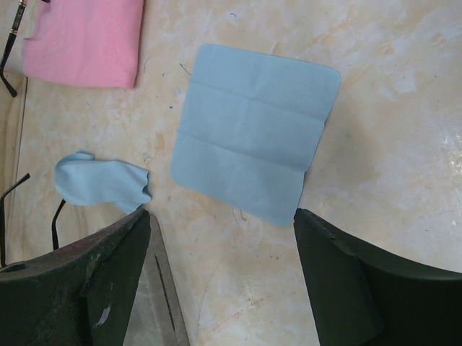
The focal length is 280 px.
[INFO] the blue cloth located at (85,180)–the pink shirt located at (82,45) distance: 15.4 centimeters
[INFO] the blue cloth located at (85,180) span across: 5.0 centimeters
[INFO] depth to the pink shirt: 31.3 centimeters
